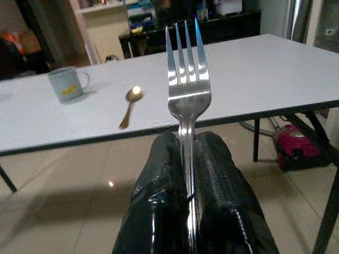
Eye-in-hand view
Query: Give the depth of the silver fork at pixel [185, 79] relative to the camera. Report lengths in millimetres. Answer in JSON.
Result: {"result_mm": 128}
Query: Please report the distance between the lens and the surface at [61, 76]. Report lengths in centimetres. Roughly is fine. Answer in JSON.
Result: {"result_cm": 61}
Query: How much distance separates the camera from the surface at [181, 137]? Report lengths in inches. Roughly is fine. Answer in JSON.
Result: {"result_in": 4}
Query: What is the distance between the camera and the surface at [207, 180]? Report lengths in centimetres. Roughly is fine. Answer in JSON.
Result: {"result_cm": 7}
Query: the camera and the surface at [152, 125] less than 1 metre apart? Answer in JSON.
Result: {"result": true}
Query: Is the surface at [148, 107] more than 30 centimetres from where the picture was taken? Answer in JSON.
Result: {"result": true}
